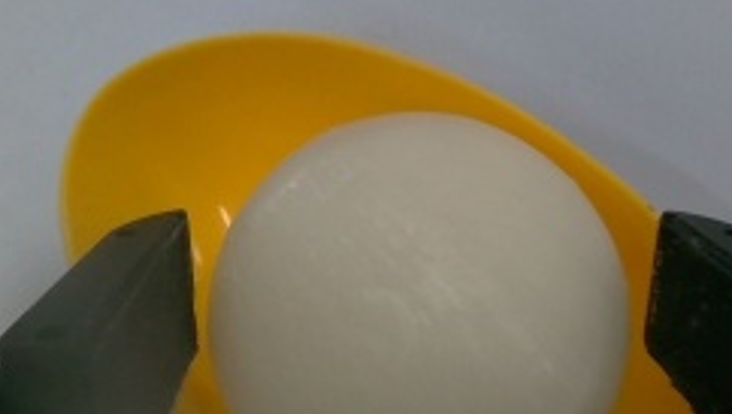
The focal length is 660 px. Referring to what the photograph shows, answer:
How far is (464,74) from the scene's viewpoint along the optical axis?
0.588ft

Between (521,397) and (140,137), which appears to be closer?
(521,397)

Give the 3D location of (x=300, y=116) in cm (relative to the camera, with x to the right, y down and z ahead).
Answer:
(-1.3, -1.8, 13.3)

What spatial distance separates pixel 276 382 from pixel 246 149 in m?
0.059

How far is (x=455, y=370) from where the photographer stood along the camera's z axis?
0.076 meters

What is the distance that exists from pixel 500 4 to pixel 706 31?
55 mm

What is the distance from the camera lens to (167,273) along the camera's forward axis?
84mm

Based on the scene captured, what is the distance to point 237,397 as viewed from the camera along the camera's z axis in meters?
0.092

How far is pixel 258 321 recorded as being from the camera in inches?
3.70

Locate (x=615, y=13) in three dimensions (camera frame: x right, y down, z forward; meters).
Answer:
(0.068, -0.053, 0.180)

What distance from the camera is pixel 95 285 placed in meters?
0.075

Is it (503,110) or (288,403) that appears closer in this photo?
(288,403)

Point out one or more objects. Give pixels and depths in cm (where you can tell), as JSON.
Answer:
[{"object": "yellow bowl", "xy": [179, 131], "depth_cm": 13.1}, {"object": "white ball", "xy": [412, 324]}]

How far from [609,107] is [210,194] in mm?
105

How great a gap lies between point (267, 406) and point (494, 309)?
0.122ft

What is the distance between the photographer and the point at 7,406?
6.4 cm

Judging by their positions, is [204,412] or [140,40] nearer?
[204,412]

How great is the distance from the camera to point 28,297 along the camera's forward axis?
0.563ft
